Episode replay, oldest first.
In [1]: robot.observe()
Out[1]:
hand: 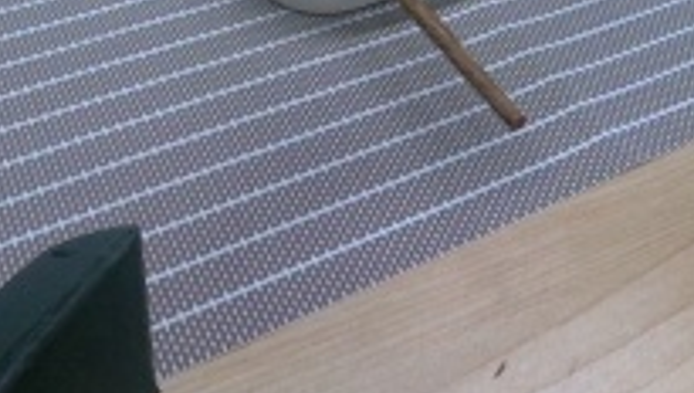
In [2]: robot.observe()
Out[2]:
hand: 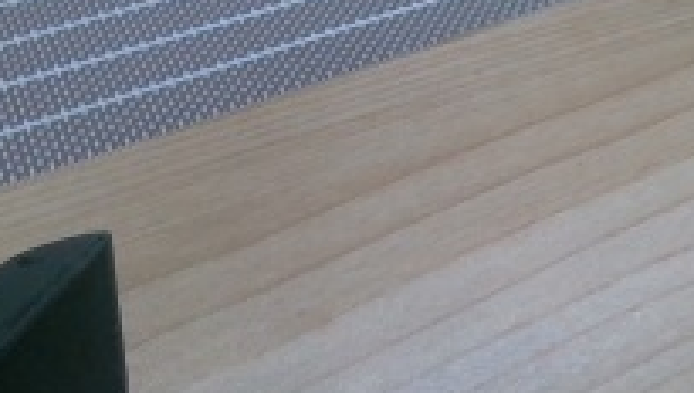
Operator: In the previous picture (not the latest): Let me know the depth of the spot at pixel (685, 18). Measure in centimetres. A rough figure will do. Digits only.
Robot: 24
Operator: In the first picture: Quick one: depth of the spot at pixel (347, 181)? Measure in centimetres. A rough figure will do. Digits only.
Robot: 20
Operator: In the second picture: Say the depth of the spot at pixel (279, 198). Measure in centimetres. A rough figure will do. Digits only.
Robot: 15
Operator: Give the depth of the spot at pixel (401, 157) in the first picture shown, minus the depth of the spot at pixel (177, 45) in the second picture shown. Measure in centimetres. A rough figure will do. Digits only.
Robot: 3
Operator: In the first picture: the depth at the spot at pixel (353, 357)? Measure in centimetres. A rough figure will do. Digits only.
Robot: 17
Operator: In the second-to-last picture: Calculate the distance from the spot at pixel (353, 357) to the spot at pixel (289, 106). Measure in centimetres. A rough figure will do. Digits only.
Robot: 8
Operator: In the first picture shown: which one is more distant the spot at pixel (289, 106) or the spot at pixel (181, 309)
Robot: spot at pixel (289, 106)
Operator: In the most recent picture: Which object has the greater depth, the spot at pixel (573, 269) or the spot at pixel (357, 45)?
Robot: spot at pixel (357, 45)
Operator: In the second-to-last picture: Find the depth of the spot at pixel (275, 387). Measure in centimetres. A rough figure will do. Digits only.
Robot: 16
